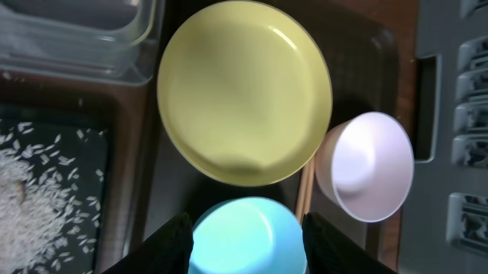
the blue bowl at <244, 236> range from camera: 26.0 centimetres
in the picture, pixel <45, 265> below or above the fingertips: Below
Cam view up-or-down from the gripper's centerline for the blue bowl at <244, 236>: Down
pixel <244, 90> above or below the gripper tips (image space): Above
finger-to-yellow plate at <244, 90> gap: 18.9 centimetres
